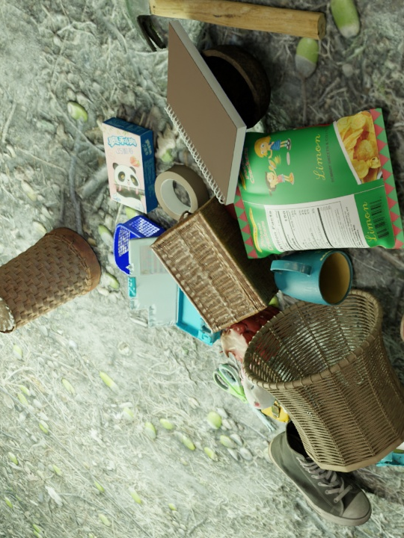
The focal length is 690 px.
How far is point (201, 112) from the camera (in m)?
0.97
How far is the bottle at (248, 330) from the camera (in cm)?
118.8
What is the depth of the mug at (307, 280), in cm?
105.6
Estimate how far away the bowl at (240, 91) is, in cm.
96.5
